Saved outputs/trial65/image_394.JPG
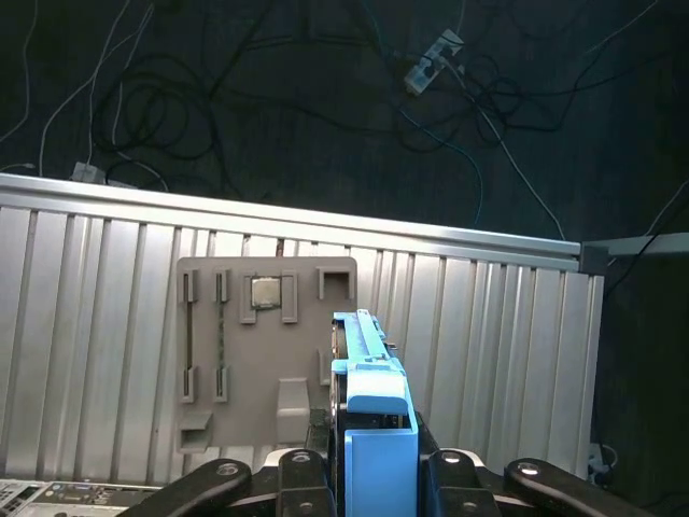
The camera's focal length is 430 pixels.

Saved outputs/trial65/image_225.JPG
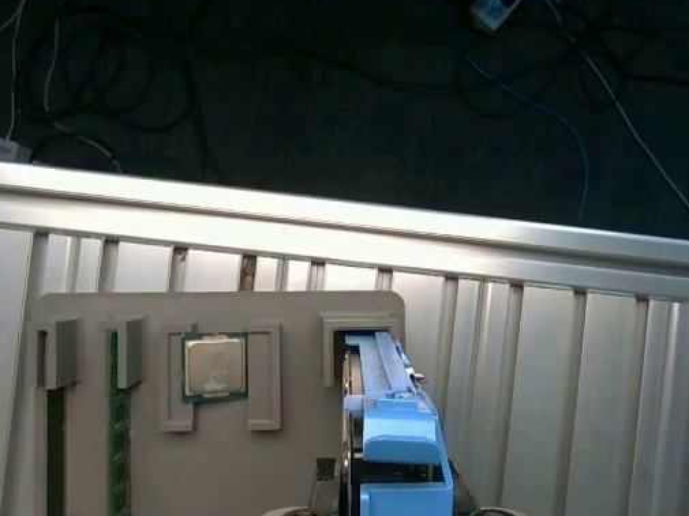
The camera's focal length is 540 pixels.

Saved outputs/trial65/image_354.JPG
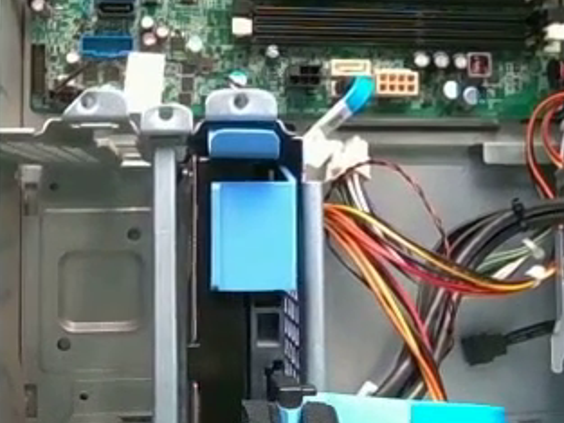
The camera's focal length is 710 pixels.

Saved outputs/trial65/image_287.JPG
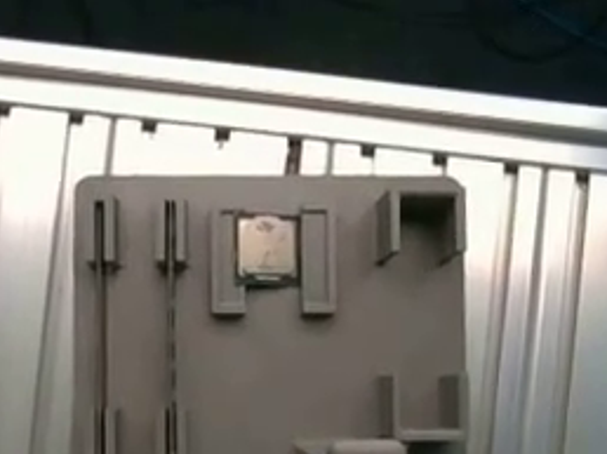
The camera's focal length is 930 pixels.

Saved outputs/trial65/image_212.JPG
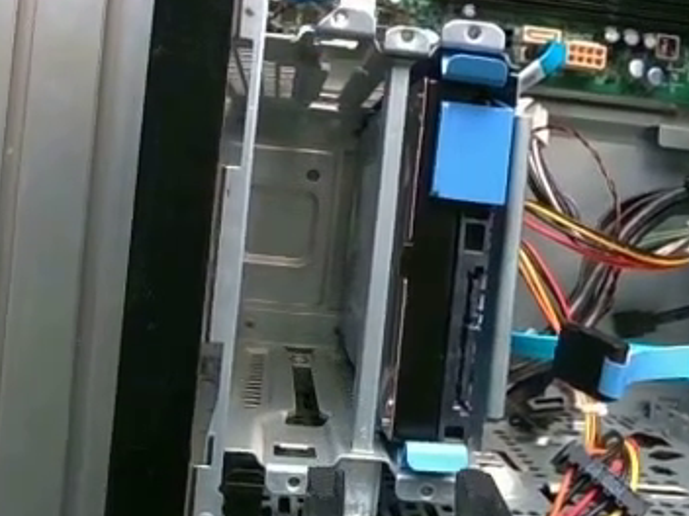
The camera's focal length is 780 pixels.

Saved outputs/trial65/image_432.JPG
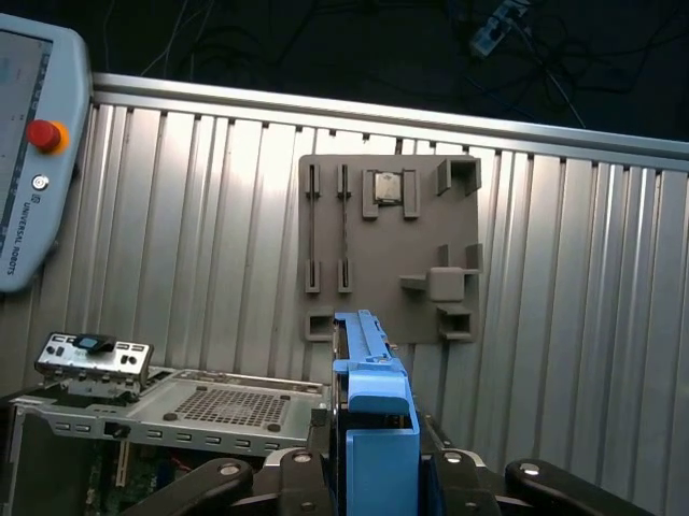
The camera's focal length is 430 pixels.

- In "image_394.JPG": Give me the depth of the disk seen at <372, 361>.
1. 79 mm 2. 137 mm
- 2
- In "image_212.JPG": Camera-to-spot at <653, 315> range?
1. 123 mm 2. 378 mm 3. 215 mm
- 2
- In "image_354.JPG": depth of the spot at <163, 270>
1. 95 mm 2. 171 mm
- 2
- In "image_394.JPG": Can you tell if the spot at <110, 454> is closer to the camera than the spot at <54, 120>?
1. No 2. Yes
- 2
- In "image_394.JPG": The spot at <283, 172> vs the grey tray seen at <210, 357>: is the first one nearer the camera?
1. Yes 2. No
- 2
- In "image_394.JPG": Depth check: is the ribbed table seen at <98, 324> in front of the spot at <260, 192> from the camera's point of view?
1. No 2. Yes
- 2
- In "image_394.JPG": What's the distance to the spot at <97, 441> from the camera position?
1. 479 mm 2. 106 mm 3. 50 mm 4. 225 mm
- 1
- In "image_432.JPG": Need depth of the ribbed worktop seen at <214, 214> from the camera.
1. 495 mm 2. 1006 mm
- 1
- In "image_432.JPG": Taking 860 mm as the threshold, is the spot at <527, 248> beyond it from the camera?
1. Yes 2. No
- 2
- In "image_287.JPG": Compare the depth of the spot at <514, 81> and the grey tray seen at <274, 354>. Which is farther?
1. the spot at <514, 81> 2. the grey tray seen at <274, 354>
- 1
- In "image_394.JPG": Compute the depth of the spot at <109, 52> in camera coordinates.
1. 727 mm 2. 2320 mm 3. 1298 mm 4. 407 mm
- 3
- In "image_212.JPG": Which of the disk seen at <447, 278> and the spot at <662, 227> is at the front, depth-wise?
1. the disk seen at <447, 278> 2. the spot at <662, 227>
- 1
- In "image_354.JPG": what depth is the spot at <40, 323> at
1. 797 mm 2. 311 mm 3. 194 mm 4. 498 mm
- 2
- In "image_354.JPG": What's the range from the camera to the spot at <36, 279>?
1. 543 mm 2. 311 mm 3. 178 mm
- 2
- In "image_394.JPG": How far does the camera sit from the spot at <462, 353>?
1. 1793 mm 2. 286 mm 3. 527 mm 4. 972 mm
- 3
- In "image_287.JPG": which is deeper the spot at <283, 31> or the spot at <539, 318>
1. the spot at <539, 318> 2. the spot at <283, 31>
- 2
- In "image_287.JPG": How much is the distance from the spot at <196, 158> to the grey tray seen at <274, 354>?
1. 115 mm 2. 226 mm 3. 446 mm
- 1
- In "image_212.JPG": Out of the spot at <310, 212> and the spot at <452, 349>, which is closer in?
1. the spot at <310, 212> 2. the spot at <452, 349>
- 2
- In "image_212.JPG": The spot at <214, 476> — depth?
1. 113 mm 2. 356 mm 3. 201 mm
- 3
